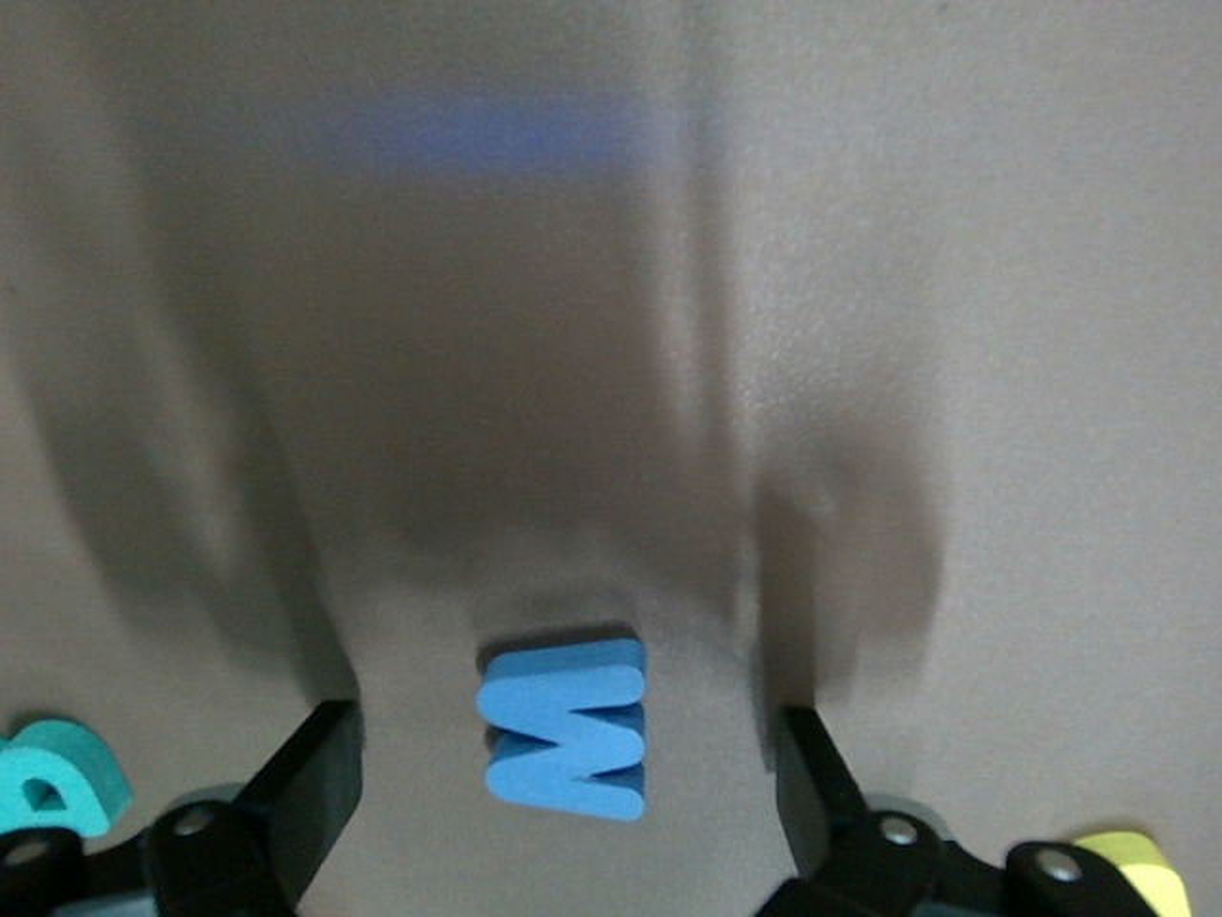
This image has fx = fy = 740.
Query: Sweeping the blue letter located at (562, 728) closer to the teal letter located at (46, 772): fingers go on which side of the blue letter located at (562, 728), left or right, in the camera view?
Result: right
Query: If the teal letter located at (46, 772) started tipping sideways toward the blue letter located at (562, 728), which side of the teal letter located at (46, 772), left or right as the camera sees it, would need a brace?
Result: right
